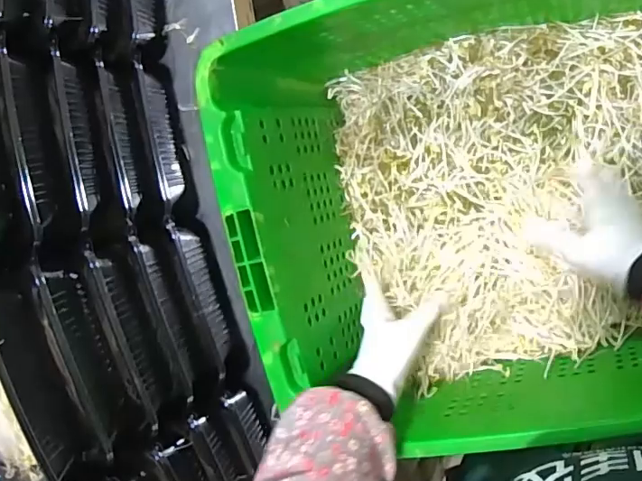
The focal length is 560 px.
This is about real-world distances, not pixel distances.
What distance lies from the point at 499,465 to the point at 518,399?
0.253 ft

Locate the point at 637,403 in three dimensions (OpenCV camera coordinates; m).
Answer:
(0.259, 0.136, 0.394)

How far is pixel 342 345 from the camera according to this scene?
1.878 feet

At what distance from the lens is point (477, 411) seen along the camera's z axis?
47.9 cm

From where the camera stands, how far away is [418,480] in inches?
33.89

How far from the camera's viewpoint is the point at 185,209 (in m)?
0.61

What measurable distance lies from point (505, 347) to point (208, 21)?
480mm

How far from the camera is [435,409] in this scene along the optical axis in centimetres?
50.9

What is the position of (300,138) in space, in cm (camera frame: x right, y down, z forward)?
(-2.4, -10.6, 57.6)

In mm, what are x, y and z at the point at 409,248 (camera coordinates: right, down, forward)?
(93, 9, 579)

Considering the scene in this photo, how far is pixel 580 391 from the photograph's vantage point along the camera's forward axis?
447 millimetres

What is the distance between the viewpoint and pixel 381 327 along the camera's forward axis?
1.712 ft

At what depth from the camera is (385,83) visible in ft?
2.02

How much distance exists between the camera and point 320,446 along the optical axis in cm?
41.9
